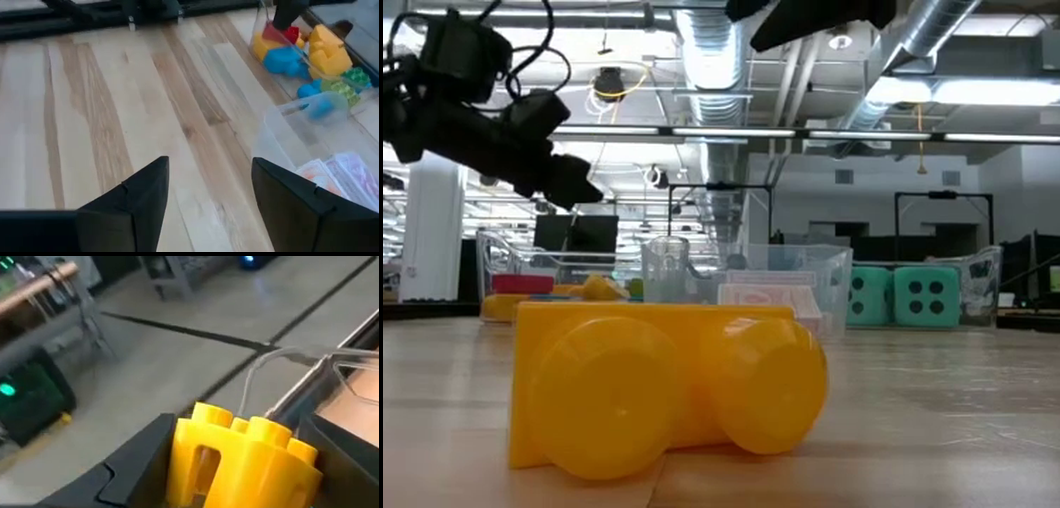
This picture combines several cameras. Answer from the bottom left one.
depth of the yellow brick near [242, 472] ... 3 inches
